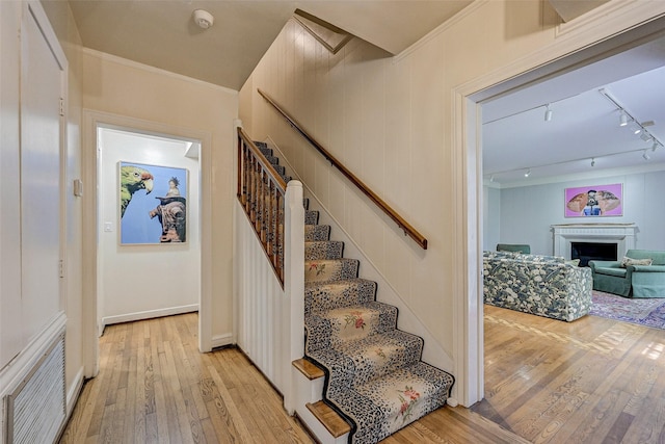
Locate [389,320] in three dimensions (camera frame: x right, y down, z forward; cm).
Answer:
(45, 79, 230)

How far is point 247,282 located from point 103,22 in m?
2.15

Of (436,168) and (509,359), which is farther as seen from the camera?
(509,359)

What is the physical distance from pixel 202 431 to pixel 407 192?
2.06 meters

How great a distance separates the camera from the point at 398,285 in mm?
2336

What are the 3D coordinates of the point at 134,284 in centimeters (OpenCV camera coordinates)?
(-249, 78, 362)

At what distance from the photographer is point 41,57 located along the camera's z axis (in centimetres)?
130

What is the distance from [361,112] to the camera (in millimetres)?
2744

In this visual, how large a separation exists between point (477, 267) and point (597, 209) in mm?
7431

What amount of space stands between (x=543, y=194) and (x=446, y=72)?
7761 millimetres

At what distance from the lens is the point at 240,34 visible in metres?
2.12

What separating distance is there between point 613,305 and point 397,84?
4.98 metres

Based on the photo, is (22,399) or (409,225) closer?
(22,399)

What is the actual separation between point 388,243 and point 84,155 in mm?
2467

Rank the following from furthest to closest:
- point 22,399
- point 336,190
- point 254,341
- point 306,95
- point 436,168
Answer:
point 306,95 > point 336,190 > point 254,341 > point 436,168 > point 22,399

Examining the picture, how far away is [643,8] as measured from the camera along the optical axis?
1.21 metres

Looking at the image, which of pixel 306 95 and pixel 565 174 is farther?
pixel 565 174

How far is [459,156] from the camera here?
189 centimetres

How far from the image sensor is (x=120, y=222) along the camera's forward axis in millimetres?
3535

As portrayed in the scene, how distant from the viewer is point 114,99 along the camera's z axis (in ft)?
7.75

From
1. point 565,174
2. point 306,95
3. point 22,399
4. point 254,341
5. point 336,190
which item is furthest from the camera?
point 565,174

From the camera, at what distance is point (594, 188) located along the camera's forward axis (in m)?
7.03

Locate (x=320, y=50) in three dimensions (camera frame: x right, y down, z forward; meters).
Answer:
(-0.14, -2.02, 3.39)
